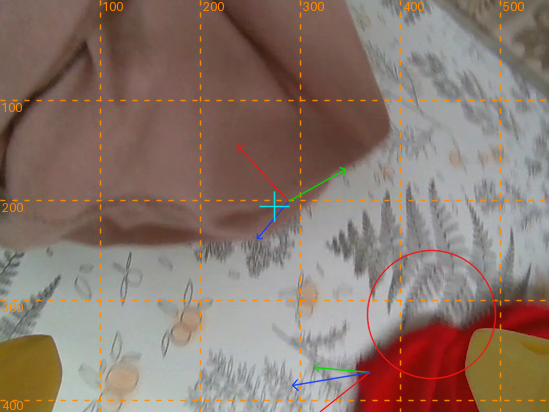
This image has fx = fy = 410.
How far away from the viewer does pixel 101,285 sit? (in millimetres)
171
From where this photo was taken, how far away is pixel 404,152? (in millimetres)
255
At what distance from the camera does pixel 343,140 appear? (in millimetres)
121
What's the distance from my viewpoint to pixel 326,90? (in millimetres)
106
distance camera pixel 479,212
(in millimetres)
272
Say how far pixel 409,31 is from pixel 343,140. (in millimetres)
198
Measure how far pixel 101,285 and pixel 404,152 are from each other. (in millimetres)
187
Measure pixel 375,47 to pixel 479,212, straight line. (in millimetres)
127
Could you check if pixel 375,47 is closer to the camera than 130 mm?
No.
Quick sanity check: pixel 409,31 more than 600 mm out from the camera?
No.
